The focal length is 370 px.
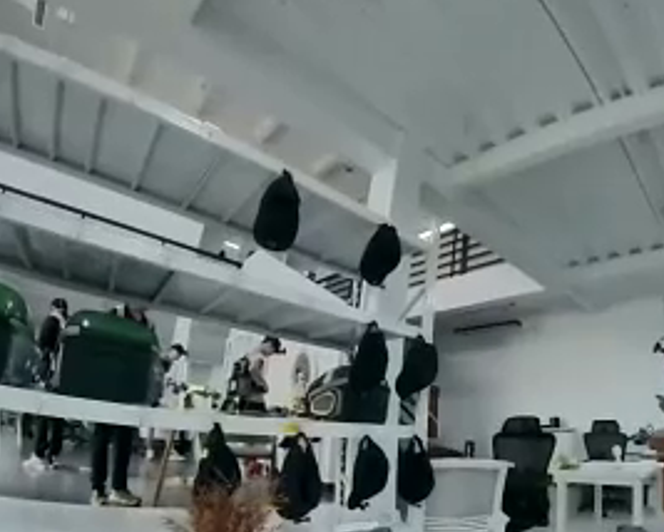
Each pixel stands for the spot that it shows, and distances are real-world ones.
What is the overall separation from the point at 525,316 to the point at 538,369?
2.575 feet

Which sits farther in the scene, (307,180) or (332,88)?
(332,88)

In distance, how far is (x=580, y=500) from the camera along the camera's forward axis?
2924 millimetres

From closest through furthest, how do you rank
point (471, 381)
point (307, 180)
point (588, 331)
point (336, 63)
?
1. point (307, 180)
2. point (336, 63)
3. point (588, 331)
4. point (471, 381)

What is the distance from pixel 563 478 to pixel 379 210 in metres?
2.001

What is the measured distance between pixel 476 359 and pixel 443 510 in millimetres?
3889

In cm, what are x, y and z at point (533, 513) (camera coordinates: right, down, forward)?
(112.9, 153.0, 174.7)

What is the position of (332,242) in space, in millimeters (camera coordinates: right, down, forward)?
(-1, -111, 1888)

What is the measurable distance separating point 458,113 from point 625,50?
1.037 meters

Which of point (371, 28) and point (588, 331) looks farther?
point (588, 331)

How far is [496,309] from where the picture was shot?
4.769 meters

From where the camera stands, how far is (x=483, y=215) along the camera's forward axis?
2.877 m

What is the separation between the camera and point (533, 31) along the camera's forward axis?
1.612 meters

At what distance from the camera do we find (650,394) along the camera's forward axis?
306.2cm

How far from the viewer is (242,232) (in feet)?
6.216

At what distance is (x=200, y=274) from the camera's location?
3.823 feet

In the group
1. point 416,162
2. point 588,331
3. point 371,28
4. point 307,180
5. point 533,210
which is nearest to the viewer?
point 307,180

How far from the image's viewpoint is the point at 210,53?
1937mm

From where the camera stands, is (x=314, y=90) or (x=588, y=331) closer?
(x=314, y=90)

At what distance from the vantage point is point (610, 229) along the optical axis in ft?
9.185

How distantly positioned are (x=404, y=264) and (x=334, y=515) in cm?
124.1

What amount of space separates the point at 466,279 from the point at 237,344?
11.124ft

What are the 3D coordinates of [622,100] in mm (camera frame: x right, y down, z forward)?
(1498, -1052, 1676)
